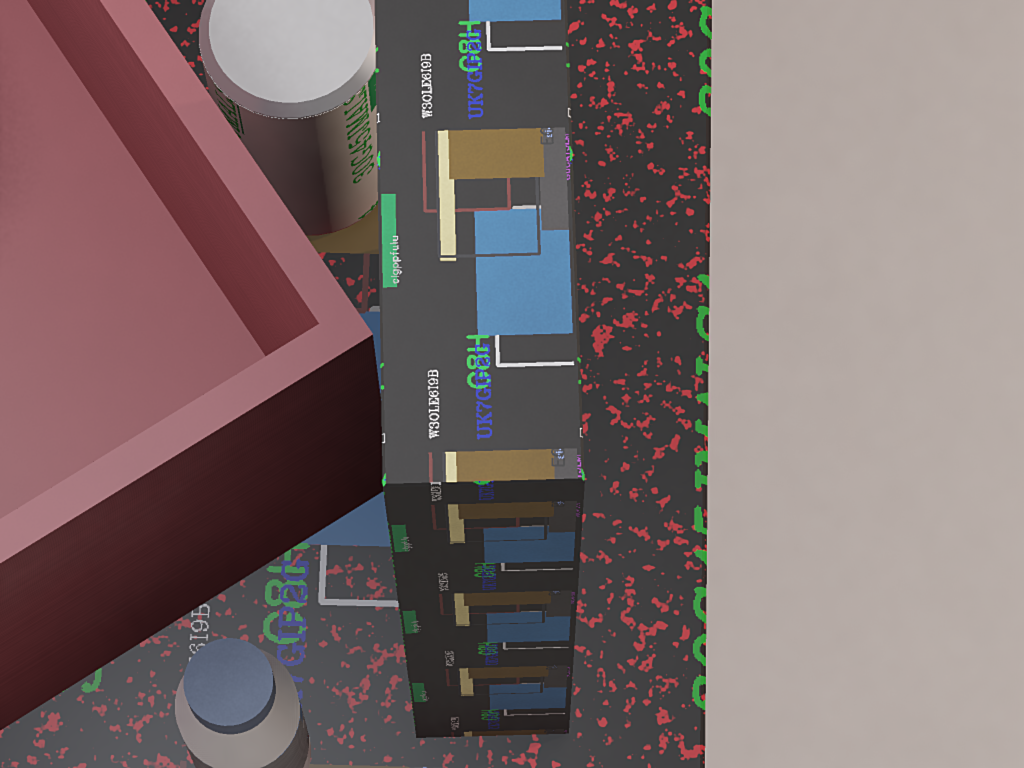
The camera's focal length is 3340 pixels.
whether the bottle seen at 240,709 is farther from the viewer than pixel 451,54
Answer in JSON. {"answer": true}
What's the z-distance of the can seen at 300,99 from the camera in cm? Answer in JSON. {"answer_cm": 116.6}
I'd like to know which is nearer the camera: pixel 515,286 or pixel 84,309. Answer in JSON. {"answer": "pixel 515,286"}
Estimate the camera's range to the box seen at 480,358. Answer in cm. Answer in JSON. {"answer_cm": 93.0}
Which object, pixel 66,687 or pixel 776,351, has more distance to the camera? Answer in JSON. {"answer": "pixel 776,351"}
